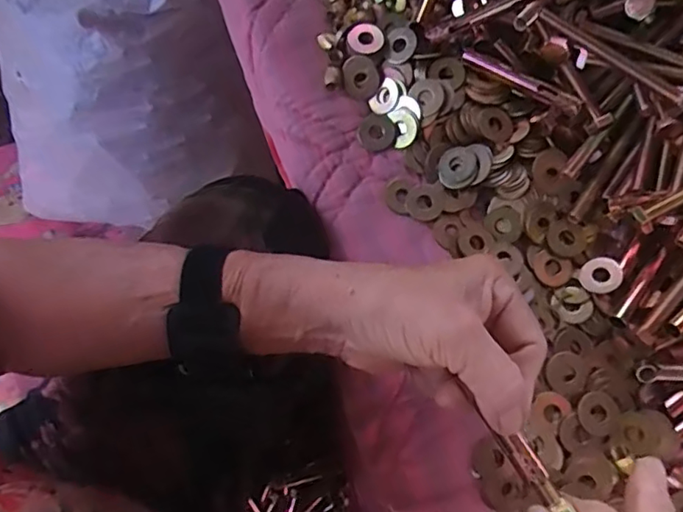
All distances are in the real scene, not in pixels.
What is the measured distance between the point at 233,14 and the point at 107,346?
0.862ft

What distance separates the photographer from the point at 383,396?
342mm

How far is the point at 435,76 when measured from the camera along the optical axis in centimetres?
38.8

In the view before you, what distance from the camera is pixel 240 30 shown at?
16.51 inches

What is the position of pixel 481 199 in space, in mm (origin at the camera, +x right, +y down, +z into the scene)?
(93, -37, 377)

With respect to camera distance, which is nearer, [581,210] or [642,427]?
[642,427]

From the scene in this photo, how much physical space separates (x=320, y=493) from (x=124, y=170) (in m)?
0.472

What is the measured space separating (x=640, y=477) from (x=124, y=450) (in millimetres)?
292

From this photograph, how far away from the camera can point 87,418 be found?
35.6cm

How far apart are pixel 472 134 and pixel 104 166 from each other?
520 millimetres

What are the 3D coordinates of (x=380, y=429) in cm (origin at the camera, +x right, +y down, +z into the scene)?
(2.4, 10.6, 34.7)

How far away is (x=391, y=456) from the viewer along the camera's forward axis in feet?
1.123

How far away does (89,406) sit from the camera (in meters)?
0.354

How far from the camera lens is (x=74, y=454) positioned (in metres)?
0.365

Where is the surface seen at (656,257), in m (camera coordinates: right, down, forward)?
(0.201, 0.001, 0.361)

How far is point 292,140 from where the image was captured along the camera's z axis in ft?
1.281

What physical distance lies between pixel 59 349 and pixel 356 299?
0.530 ft

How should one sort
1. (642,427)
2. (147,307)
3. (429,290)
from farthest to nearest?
(642,427) → (147,307) → (429,290)

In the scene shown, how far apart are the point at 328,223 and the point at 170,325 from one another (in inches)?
4.95

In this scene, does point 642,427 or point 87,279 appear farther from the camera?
point 642,427

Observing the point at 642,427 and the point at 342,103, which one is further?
the point at 342,103

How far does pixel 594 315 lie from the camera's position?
35.4cm

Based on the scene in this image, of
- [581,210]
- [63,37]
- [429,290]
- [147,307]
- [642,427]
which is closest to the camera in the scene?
[429,290]
